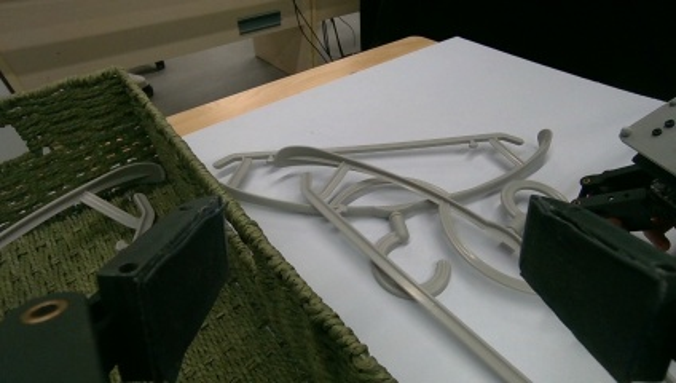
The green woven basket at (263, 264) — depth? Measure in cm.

Around 15.4 cm.

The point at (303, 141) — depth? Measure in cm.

Around 41.7 cm.

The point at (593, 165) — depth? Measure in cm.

Around 38.7 cm.

